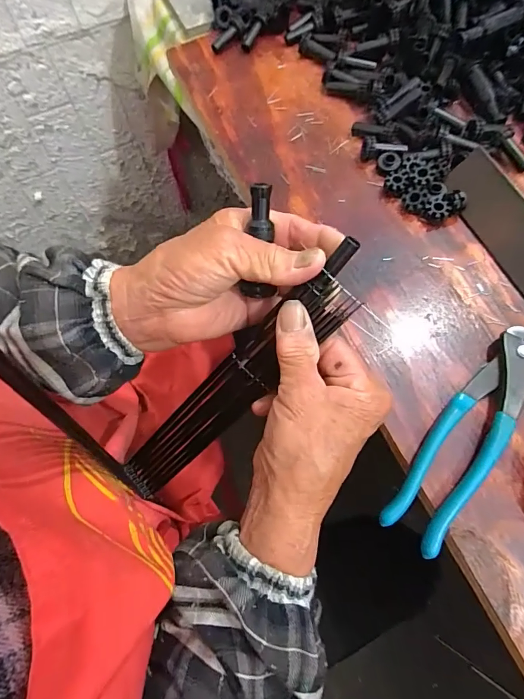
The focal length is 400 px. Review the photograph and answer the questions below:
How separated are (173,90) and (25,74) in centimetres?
26.5

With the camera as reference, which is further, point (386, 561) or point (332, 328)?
point (386, 561)

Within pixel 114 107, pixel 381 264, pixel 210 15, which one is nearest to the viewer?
pixel 381 264

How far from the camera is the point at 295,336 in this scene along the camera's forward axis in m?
0.231

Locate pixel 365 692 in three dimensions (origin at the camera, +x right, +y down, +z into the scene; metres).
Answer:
(0.247, 0.821, 0.899)

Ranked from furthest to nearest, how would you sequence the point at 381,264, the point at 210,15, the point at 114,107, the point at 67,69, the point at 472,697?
the point at 472,697, the point at 114,107, the point at 67,69, the point at 210,15, the point at 381,264

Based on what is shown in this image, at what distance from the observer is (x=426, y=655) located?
0.929 metres

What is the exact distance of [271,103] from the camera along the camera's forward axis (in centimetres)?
39.8

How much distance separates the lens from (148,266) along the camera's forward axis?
9.37 inches

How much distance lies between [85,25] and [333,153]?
47.2cm

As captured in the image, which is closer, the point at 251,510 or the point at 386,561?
the point at 251,510

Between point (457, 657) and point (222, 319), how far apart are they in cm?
108.9

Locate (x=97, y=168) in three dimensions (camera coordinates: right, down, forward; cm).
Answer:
(-31.6, -34.3, 77.7)

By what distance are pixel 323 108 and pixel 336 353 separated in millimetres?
273

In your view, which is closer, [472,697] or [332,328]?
[332,328]

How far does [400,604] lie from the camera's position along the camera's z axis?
0.445m

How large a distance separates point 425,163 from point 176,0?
37.7 cm

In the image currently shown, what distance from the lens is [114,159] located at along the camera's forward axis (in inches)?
30.52

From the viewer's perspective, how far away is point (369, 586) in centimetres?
46.3

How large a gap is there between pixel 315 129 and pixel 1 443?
1.175ft

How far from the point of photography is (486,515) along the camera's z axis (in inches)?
9.70

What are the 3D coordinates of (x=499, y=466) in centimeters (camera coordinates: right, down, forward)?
(15.5, 7.8, 25.8)

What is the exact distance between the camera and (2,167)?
0.695 metres
